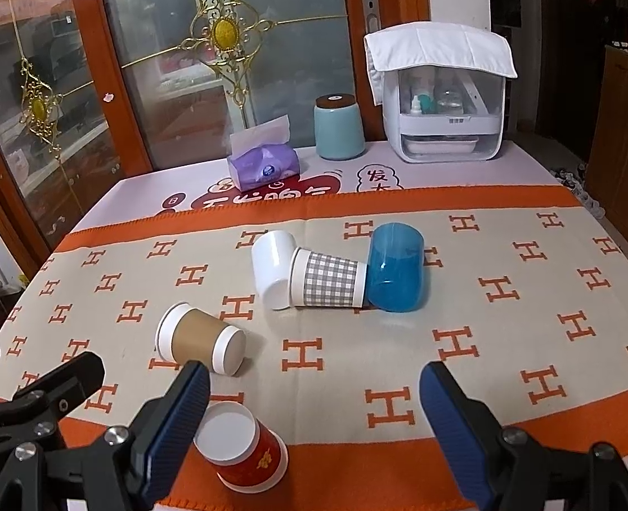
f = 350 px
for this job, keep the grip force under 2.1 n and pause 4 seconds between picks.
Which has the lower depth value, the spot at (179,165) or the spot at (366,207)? the spot at (366,207)
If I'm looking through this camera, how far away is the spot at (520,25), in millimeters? 2246 mm
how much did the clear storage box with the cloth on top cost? i can't tell its price from the photo.
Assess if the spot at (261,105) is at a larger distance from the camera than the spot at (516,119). no
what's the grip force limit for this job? the grip force should stay under 2.1 n.
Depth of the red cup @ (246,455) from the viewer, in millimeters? 222 mm
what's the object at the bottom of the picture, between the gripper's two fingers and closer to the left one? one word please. cup
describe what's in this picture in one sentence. a robot gripper reaches over a table with a cream and orange cloth, where several cups are lying or standing, with a tissue pack, a jar and a storage box at the back.
